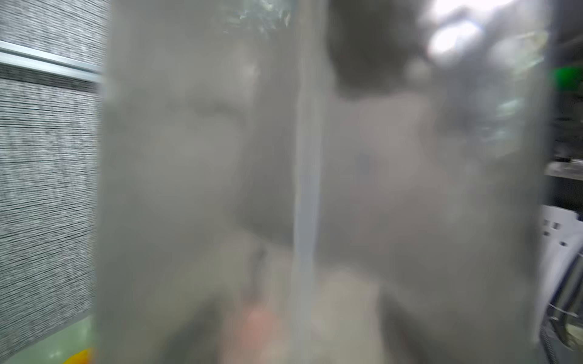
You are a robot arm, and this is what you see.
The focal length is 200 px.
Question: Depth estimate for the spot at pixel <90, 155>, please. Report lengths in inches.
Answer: 16.8 inches

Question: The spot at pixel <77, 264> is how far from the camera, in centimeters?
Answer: 43.7 centimeters

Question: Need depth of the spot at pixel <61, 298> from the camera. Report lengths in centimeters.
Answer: 42.6 centimeters

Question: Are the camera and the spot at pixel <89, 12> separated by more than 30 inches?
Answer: no

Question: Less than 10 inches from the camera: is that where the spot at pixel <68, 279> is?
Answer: no

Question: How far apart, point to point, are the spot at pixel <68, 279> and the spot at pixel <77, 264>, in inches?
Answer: 1.2 inches

